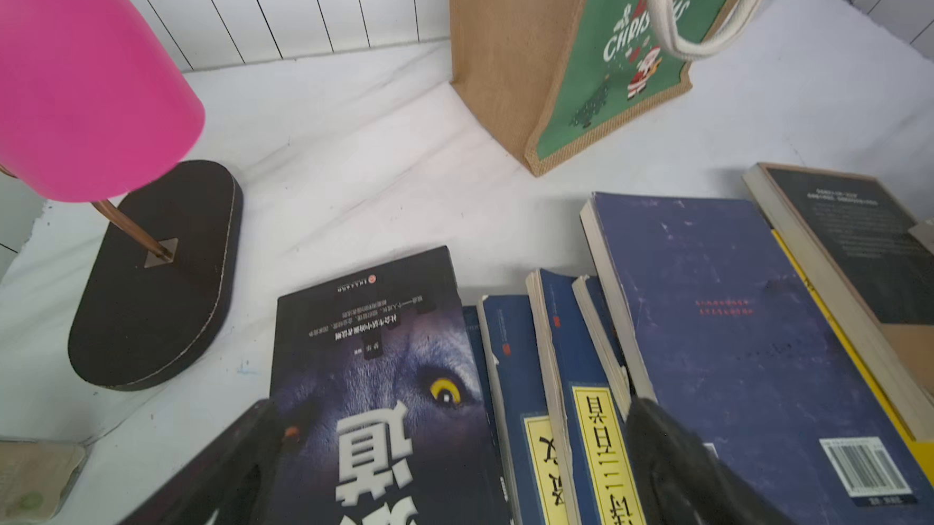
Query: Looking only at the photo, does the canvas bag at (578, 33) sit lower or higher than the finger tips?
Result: higher
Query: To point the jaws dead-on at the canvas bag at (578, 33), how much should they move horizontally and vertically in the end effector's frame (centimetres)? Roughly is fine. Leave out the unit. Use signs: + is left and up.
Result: [-10, 8]
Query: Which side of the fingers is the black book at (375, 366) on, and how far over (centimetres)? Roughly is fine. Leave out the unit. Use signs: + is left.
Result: 5
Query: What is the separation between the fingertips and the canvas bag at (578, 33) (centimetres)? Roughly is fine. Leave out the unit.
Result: 26
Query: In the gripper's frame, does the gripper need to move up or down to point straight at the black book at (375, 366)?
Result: down
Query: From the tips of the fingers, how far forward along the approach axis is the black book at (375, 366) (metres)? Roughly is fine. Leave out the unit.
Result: 0.11
